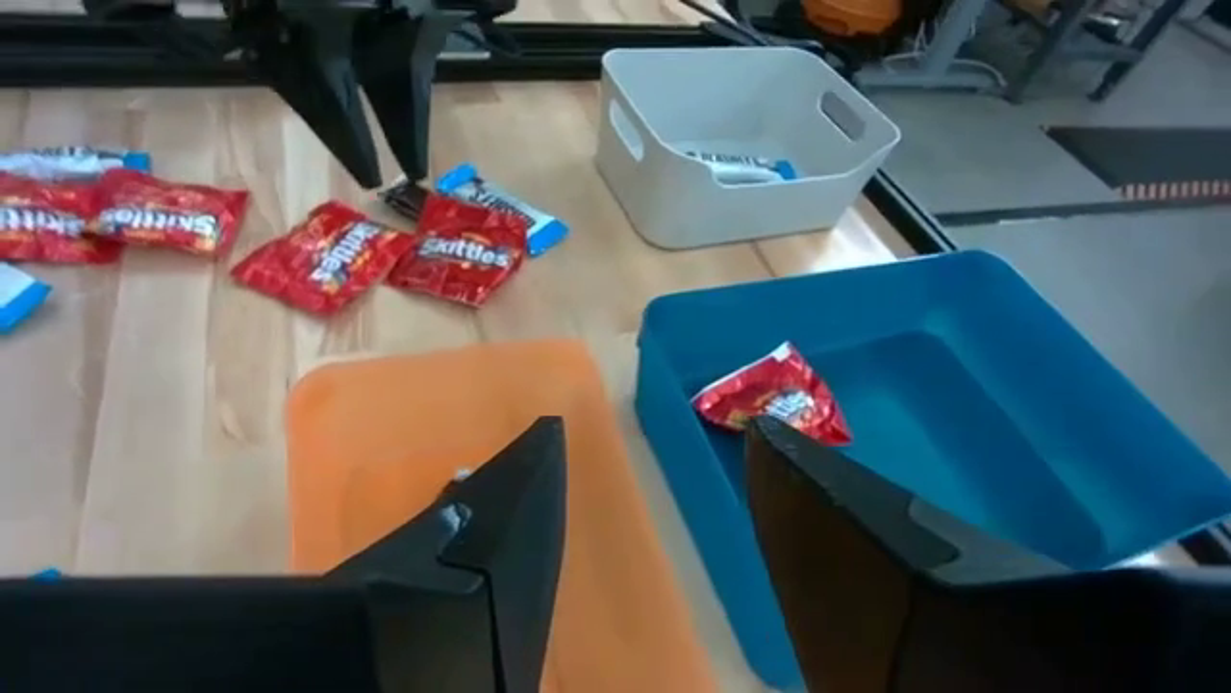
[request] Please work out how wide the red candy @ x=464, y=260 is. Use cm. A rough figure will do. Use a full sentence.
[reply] To fit around the red candy @ x=464, y=260, the fingers should spread 7 cm.
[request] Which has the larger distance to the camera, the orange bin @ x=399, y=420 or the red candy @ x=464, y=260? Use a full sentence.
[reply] In terms of distance to the camera, between the orange bin @ x=399, y=420 and the red candy @ x=464, y=260 the larger belongs to the red candy.
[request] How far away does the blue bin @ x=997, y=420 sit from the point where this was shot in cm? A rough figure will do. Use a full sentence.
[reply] The blue bin @ x=997, y=420 sits 39 cm from the camera.
